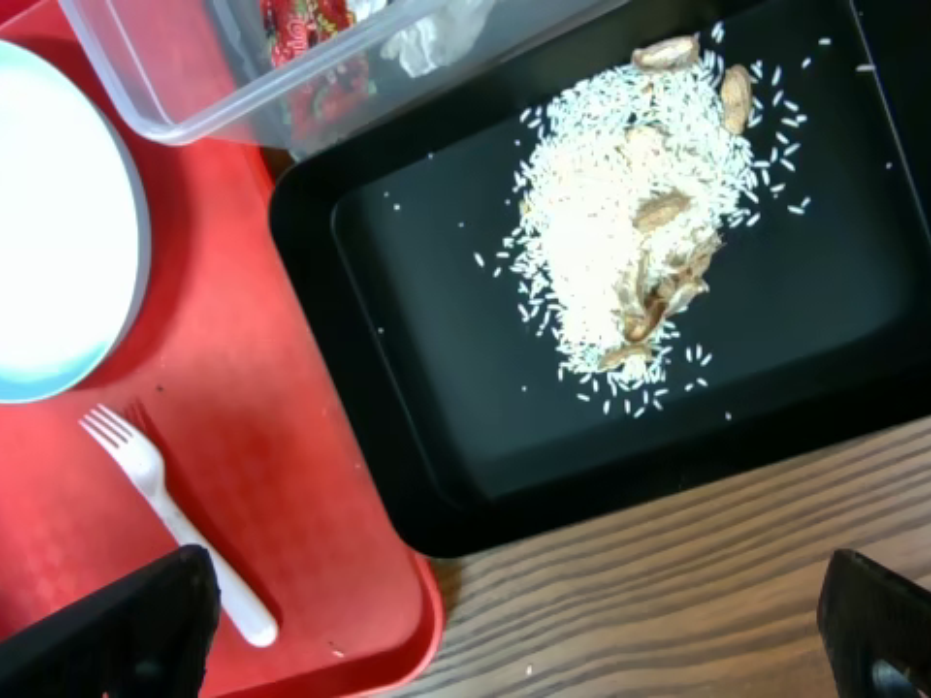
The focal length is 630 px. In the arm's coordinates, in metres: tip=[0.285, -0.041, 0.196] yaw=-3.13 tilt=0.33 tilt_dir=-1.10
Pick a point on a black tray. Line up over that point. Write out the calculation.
Black tray: pixel (866, 320)
Going straight down, the gripper lands at: (586, 366)
Error right in the picture ≈ 0.120 m
Error up in the picture ≈ 0.025 m
Picture right, in the arm's axes = (cos(yaw), sin(yaw)) = (cos(-3.13), sin(-3.13)) = (-1.000, -0.012)
Picture up, in the arm's axes = (-sin(yaw), cos(yaw)) = (0.012, -1.000)
Move = error right × picture right + error up × picture up = 0.120 × (-1.000, -0.012) + 0.025 × (0.012, -1.000) = (-0.120, -0.026) m
New position = tip + move = (0.285, -0.041) + (-0.120, -0.026) = (0.165, -0.067) m
Distance to move = √((-0.120)² + (-0.026)²) = 0.123 m
Already lined up (within 0.02 m)? 0.123 ≥ 0.02, so no
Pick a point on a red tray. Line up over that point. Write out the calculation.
Red tray: pixel (33, 524)
Going straight down, the gripper lands at: (586, 366)
Error right in the picture ≈ -0.322 m
Error up in the picture ≈ -0.105 m
Picture right, in the arm's axes = (cos(yaw), sin(yaw)) = (cos(-3.13), sin(-3.13)) = (-1.000, -0.012)
Picture up, in the arm's axes = (-sin(yaw), cos(yaw)) = (0.012, -1.000)
Move = error right × picture right + error up × picture up = -0.322 × (-1.000, -0.012) + (-0.105) × (0.012, -1.000) = (0.321, 0.109) m
New position = tip + move = (0.285, -0.041) + (0.321, 0.109) = (0.606, 0.068) m
Distance to move = √(0.321² + 0.109²) = 0.339 m
Already lined up (within 0.02 m)? 0.339 ≥ 0.02, so no
